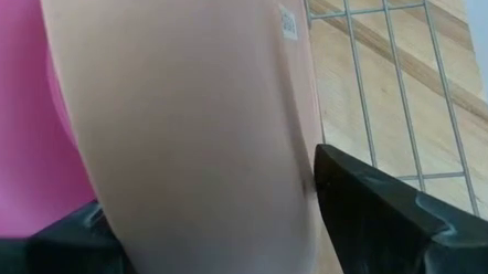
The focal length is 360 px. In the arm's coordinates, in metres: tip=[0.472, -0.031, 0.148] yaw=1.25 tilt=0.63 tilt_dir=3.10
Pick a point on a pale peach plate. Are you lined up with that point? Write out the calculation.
Pale peach plate: at (187, 67)
Where the gripper would land, going straight down: (252, 159)
Gap right in the image: about -0.005 m
Gap up in the image: about 0.013 m
Image right, in the arm's axes = (cos(yaw), sin(yaw)) = (cos(1.25), sin(1.25)) = (0.315, 0.949)
Image up, in the arm's axes = (-sin(yaw), cos(yaw)) = (-0.949, 0.315)
Move = gap right * image right + gap up * image up = -0.005 * (0.315, 0.949) + 0.013 * (-0.949, 0.315) = (-0.014, -0.001) m
New position = tip + move = (0.472, -0.031) + (-0.014, -0.001) = (0.458, -0.032) m
Distance to move = sqrt((-0.014)^2 + (-0.001)^2) = 0.014 m
Lined up (within 0.02 m)? 0.014 < 0.02, so yes
